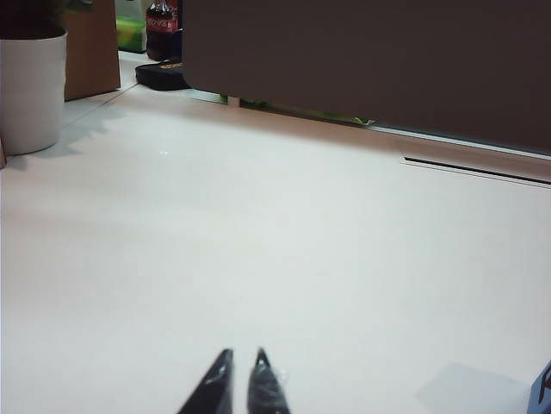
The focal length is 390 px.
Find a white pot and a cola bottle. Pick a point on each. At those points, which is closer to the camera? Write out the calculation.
White pot: pixel (31, 64), depth ≈ 44.5 cm
Cola bottle: pixel (161, 19), depth ≈ 93.5 cm
Comparison: 44.5 < 93.5
Closer to the camera: white pot
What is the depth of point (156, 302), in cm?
31.9
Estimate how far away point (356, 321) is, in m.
0.333
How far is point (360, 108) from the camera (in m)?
0.763
